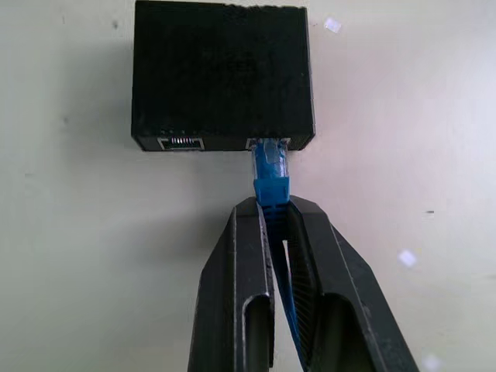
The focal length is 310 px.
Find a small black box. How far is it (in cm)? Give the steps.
Position in the image: (221, 79)
Edges: (133, 75), (310, 79)
Size in the image = sqrt((310 - 133)**2 + (79 - 75)**2) = 177 px
True size ~ 5.5 cm
Distance = focal length * true size / size in the image = 310 * 5.5 / 177 = 9.6 cm
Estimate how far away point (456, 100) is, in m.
0.132
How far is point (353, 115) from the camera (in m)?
0.121
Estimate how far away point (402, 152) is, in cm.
12.3
